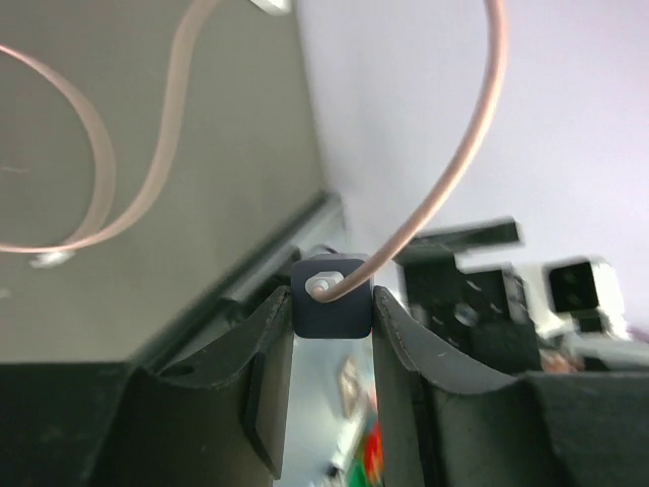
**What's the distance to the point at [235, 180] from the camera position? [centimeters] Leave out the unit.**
50.7

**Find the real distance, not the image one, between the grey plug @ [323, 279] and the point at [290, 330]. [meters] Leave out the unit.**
0.022

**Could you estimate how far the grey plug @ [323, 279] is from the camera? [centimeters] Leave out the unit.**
14.1

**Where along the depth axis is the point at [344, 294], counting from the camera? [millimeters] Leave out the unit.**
141

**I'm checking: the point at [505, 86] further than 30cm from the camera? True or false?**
True

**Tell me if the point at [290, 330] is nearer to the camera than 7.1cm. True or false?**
False

